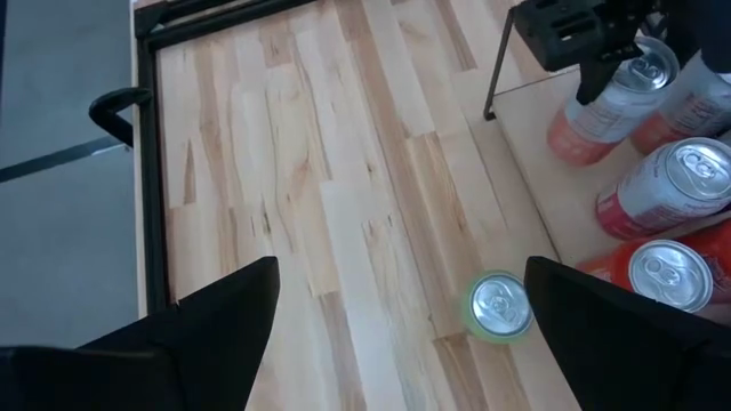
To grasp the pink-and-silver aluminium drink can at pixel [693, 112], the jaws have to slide right.
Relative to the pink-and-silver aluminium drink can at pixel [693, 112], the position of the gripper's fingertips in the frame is lower.
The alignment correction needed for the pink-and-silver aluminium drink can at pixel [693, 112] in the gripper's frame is 288 mm to the right and 25 mm up.
